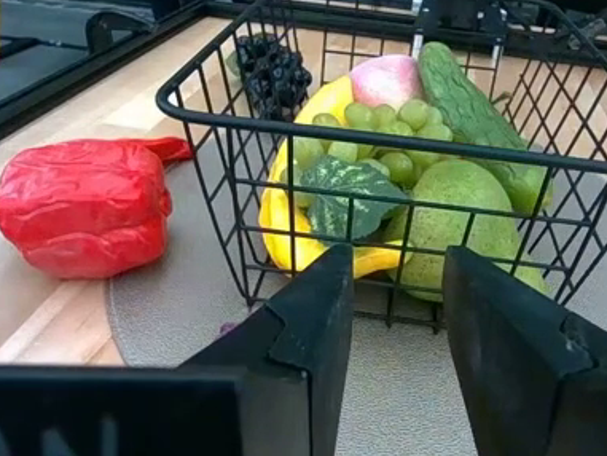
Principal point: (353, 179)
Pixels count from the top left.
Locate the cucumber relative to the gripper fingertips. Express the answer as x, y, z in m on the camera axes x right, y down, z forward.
0.065, -0.064, 0.232
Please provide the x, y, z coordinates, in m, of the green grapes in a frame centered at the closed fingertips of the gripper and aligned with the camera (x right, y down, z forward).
0.016, -0.025, 0.189
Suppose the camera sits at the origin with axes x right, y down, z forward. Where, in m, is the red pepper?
-0.147, 0.015, 0.275
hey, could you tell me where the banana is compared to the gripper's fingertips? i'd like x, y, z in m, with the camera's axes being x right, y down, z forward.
-0.053, 0.000, 0.181
